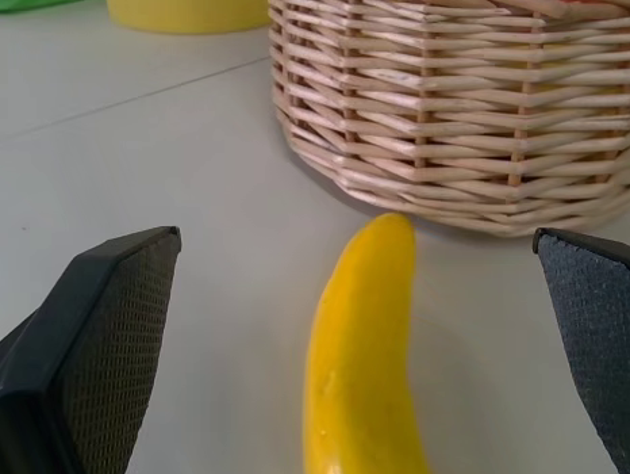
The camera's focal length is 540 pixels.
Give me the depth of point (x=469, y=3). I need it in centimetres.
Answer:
I'd estimate 15.8 centimetres.
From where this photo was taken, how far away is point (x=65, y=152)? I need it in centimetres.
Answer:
25.6 centimetres or so.
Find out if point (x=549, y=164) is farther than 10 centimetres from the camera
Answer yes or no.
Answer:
yes
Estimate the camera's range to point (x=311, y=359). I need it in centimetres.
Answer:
I'd estimate 15.3 centimetres.
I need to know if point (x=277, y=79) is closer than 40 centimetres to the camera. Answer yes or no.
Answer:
yes
